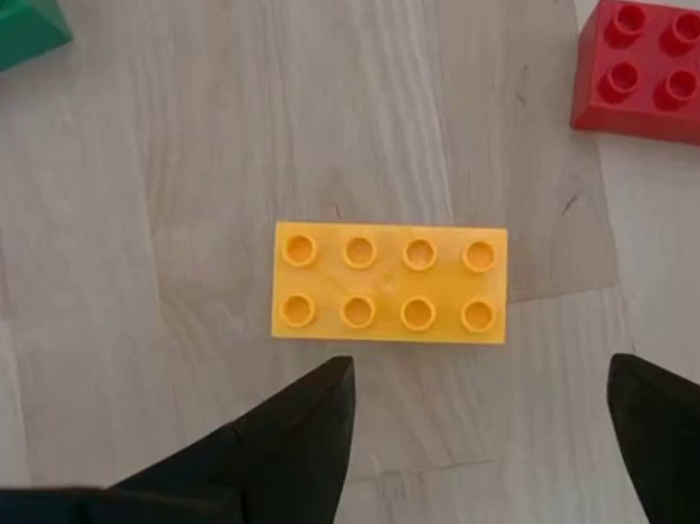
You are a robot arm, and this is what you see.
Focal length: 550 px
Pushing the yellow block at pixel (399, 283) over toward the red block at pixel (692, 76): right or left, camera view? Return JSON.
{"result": "right"}
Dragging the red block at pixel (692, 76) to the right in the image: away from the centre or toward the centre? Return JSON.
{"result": "away from the centre"}
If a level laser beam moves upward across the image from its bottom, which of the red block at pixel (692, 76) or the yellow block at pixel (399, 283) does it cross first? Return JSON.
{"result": "the yellow block"}
